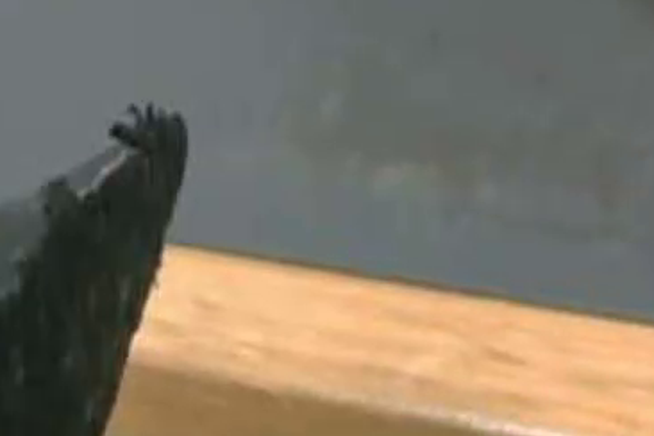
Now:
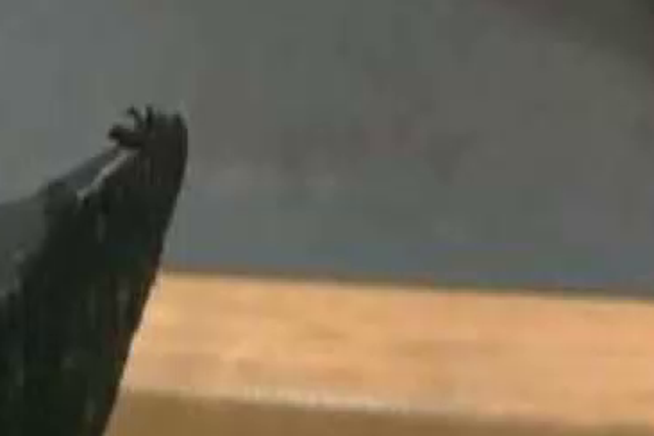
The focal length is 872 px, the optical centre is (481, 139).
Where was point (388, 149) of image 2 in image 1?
[542, 161]
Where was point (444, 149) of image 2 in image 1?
[599, 166]
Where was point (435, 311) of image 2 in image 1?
[604, 345]
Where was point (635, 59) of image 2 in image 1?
out of view
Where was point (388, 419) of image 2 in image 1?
out of view
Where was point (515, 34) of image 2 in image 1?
out of view
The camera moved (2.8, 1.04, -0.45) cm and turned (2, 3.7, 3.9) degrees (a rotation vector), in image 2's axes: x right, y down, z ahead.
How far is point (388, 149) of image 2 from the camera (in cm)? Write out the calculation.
Match in image 1: (542, 161)
Lens distortion: small
Corrected for the turn = (542, 161) rotated by (-2, -3.7, -3.9) degrees = (488, 189)
Shift in x = 488 - 388 = 100 px
Pixels from centre = 488 - 481 = 7 px
Depth = (focal length * move right - pixels from centre * move ahead) / shift = (872 * 2.8 - 7 * (-0.45)) / 100 = (2441.6 - (-3.15)) / 100 = 2444.75 / 100 = 24.4 cm
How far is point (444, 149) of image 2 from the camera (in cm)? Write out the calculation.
Match in image 1: (599, 166)
Lens distortion: small
Corrected for the turn = (599, 166) rotated by (-2, -3.7, -3.9) degrees = (545, 190)
Shift in x = 545 - 444 = 101 px
Pixels from centre = 545 - 481 = 64 px
Depth = (focal length * move right - pixels from centre * move ahead) / shift = (872 * 2.8 - 64 * (-0.45)) / 101 = (2441.6 - (-28.8)) / 101 = 2470.4 / 101 = 24.5 cm
